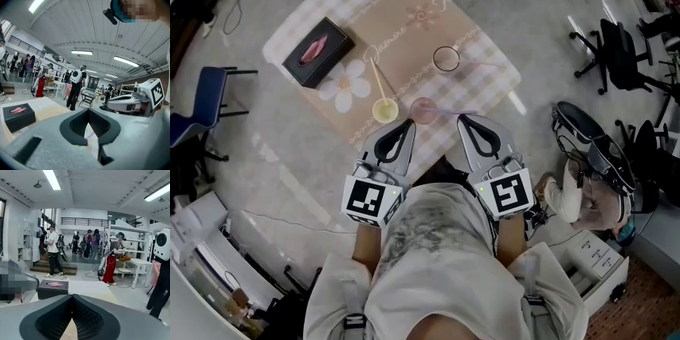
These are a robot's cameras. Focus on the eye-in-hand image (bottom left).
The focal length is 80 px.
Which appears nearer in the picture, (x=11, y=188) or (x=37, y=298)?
(x=37, y=298)

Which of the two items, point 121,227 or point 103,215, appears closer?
point 121,227

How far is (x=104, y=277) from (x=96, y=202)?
2934mm

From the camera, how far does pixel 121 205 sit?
290.1 centimetres

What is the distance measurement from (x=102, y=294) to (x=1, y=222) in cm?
339.0

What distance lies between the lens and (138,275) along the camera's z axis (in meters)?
3.126

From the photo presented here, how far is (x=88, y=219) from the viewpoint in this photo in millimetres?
4846

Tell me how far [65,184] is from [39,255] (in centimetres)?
310.7

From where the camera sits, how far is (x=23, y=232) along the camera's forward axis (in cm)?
226.1

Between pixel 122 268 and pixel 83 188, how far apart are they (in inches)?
112.18

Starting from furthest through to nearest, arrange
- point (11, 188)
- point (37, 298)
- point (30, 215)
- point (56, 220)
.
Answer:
1. point (56, 220)
2. point (30, 215)
3. point (11, 188)
4. point (37, 298)

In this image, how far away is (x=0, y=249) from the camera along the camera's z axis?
194.0 centimetres

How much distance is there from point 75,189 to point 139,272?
12.606ft

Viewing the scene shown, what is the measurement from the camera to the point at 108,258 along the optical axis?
7.438 ft

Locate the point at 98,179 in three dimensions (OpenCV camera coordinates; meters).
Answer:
(0.408, -2.007, 1.781)

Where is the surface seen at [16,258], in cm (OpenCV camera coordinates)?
(-214.9, 11.7, 211.0)

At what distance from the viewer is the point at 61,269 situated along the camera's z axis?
9.053 ft

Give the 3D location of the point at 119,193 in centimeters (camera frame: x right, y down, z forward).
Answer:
(119.3, -202.7, 233.6)

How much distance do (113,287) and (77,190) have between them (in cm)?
321.4

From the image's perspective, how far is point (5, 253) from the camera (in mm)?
2035

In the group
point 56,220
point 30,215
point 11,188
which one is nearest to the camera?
point 11,188

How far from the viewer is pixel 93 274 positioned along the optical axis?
3067 mm

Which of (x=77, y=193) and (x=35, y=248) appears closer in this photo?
(x=77, y=193)
